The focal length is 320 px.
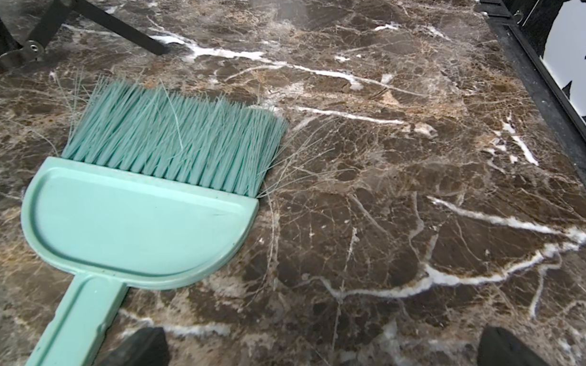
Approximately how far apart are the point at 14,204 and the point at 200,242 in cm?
10.6

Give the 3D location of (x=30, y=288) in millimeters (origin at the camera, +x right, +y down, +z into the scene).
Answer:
(-124, 46, 167)

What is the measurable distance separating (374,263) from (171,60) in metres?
0.209

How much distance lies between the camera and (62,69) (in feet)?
0.803

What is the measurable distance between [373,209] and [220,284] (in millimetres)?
95

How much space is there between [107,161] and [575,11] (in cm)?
46.7

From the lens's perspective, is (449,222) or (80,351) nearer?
(80,351)

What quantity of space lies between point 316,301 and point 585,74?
0.368 m

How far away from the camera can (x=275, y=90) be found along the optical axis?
9.61 inches

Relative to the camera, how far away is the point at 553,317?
0.164 m

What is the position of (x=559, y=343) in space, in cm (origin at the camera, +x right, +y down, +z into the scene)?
(13.5, 7.6, 15.7)

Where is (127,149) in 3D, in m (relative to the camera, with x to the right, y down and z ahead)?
(-0.101, -0.020, 0.204)

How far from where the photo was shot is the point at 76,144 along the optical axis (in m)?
0.204

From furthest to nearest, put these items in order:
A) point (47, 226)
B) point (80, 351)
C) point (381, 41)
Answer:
point (381, 41)
point (47, 226)
point (80, 351)

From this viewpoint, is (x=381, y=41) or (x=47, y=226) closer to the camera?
(x=47, y=226)

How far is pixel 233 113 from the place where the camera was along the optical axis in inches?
8.94

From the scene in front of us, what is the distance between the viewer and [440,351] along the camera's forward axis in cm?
15.5

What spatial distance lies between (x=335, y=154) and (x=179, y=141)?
0.101 metres

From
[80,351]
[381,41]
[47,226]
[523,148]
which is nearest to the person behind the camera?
[80,351]

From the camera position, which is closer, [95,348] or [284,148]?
[95,348]

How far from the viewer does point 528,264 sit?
0.178 metres

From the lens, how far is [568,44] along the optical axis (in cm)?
32.7

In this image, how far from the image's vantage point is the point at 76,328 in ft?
0.502
